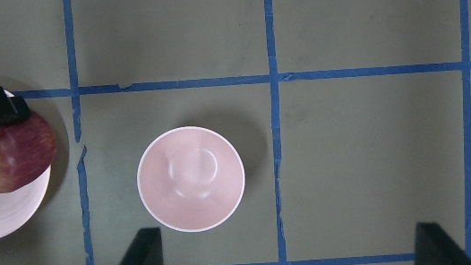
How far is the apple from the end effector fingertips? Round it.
Distance is 39 cm.
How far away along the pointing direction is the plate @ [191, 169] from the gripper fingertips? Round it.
Looks like 34 cm.
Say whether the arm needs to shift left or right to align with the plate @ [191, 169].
The answer is left.
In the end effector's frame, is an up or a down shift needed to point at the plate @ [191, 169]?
Shift down.
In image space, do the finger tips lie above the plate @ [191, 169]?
No.
